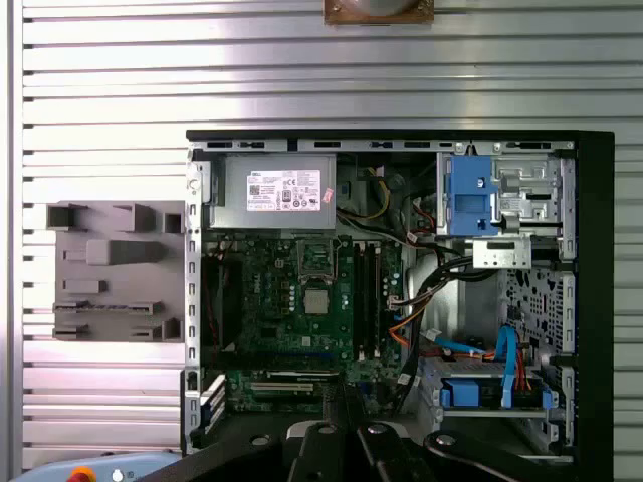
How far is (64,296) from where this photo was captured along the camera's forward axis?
0.58 m

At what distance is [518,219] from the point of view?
0.41 meters

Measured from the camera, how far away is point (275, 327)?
1.864 feet

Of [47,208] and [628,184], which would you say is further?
[47,208]

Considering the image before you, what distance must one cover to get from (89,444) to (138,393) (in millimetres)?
100

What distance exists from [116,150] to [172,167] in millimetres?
81

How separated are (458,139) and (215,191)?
260 millimetres

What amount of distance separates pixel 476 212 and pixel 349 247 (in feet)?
0.66

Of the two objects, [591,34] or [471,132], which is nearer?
[471,132]

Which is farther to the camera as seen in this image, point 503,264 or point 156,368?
point 156,368

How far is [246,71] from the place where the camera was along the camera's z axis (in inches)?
21.22

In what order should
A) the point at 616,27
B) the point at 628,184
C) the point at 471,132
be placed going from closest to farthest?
the point at 471,132 → the point at 628,184 → the point at 616,27

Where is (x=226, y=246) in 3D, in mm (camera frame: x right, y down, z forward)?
(-126, 1, 526)

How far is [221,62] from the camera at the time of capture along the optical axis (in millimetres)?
540

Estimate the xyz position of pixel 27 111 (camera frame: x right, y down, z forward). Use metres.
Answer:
(-0.415, -0.189, 0.553)

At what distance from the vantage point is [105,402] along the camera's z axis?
0.57 meters

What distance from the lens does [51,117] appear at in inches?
21.78

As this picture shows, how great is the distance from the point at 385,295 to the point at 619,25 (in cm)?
48.0

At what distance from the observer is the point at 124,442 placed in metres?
0.57

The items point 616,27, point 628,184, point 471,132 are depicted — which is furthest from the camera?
point 616,27

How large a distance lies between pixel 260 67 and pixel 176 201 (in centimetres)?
22.0

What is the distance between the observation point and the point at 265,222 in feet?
1.39

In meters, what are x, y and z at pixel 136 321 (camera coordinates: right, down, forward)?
(-0.272, 0.111, 0.578)
